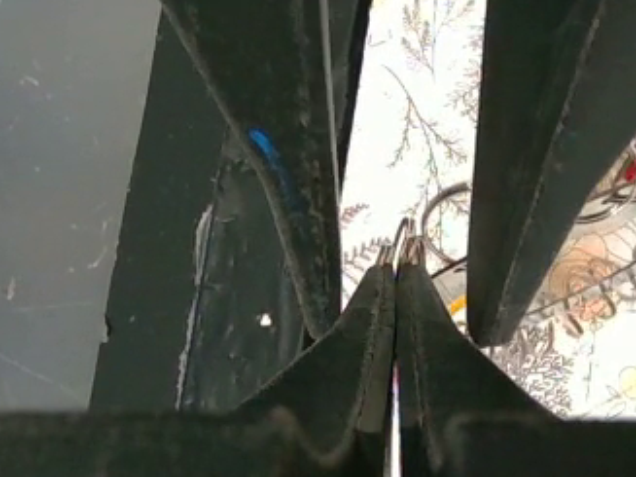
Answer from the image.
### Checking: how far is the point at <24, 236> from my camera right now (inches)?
17.9 inches

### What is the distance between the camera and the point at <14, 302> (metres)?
0.451 metres

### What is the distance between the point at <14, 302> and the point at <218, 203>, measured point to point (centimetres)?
14.4 centimetres

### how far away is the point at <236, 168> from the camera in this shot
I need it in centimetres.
38.9 centimetres

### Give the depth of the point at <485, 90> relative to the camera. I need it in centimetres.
12.5 centimetres

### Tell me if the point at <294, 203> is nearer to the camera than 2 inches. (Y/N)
N

